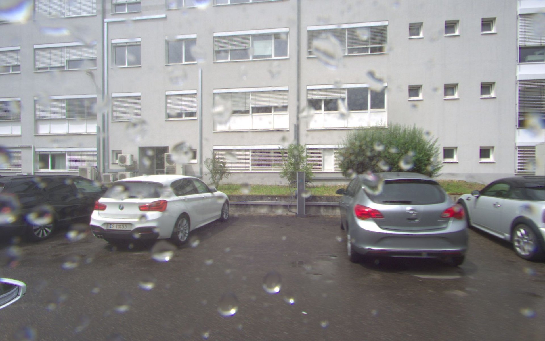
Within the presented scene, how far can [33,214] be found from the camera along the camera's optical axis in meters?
6.22

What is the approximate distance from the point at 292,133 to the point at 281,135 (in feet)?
1.91

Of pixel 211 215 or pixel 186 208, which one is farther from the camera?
pixel 211 215

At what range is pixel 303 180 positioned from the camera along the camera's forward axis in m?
9.19

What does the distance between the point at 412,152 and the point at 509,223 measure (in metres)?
4.47

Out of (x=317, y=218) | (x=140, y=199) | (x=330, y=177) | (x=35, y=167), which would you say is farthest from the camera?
(x=35, y=167)

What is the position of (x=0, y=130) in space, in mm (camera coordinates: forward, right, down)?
(17986, -17548, -2795)

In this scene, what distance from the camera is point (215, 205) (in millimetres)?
7663

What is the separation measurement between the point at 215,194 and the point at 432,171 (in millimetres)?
7427

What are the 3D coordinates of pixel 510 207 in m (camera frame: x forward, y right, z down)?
(5.37, 4.58, 0.58)

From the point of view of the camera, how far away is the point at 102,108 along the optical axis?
16764mm

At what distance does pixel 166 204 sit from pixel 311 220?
4562 millimetres

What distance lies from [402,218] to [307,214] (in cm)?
546

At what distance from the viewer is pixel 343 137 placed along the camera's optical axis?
48.5 feet

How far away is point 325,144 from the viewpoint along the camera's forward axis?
1493 cm

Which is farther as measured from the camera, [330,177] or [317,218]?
[330,177]

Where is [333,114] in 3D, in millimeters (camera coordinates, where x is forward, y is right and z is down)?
(15023, 3300, -3151)

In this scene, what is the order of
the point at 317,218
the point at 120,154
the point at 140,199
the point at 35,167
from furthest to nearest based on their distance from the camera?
the point at 35,167
the point at 120,154
the point at 317,218
the point at 140,199

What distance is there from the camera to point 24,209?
19.8 feet

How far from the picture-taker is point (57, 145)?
17207 millimetres

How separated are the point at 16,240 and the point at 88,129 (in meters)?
12.8

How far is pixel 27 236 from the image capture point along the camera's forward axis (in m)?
6.14

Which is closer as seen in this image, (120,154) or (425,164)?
(425,164)
